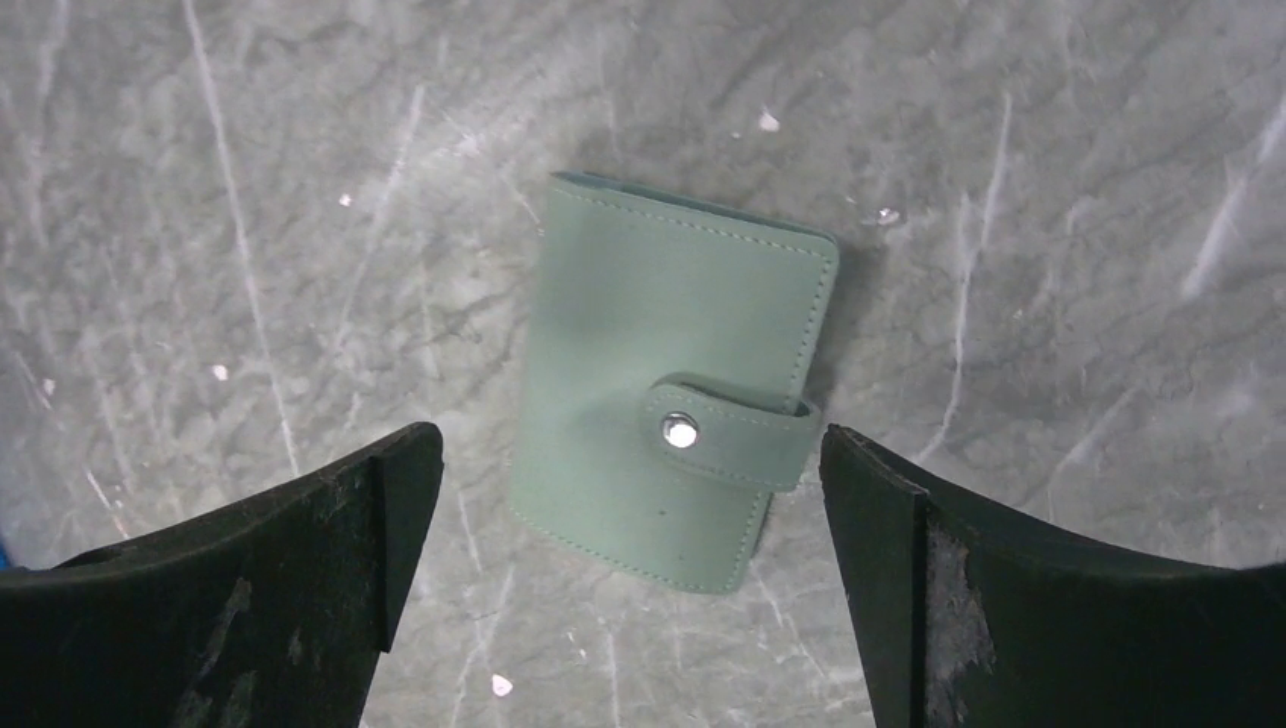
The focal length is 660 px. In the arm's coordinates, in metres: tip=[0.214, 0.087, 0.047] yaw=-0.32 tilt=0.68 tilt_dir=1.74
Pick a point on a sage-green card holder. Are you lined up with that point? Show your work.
Sage-green card holder: at (668, 420)
Going straight down, the gripper lands at: (661, 413)
Offset right in the image ≈ 0.002 m
Offset up in the image ≈ -0.002 m
Image right, in the arm's axes = (cos(yaw), sin(yaw)) = (cos(-0.32), sin(-0.32)) = (0.949, -0.315)
Image up, in the arm's axes = (-sin(yaw), cos(yaw)) = (0.315, 0.949)
Move = offset right × image right + offset up × image up = 0.002 × (0.949, -0.315) + (-0.002) × (0.315, 0.949) = (0.001, -0.003) m
Goal = tip + move = (0.214, 0.087) + (0.001, -0.003) = (0.215, 0.084) m
Distance to move = √(0.001² + (-0.003)²) = 0.003 m
Lined up (within 0.02 m)? 0.003 < 0.02, so yes
